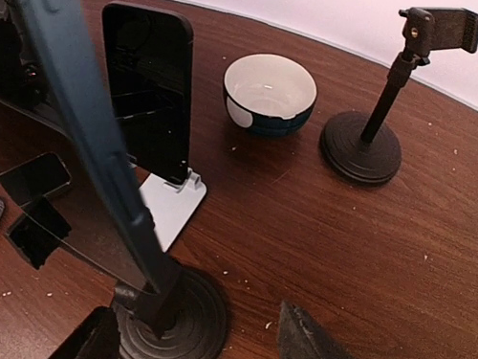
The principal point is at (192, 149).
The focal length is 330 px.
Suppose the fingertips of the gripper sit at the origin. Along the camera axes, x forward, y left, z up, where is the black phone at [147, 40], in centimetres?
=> [10.9, 3.0, 12.4]
